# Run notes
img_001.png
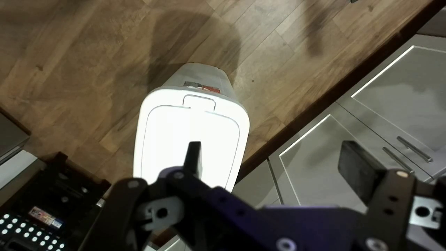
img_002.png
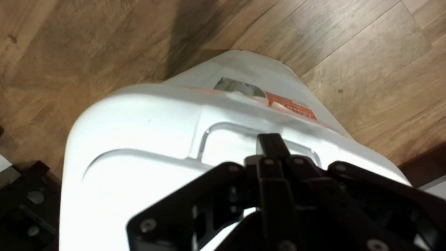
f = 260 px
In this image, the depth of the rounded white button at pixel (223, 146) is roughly 0.18 m.
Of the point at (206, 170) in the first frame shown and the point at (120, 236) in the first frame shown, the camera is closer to the point at (120, 236) in the first frame shown.
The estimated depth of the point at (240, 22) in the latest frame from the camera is 0.69 m.
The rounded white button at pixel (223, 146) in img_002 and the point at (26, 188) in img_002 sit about 1.04 m from each other.
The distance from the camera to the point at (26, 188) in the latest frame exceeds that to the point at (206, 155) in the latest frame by 0.73 m.
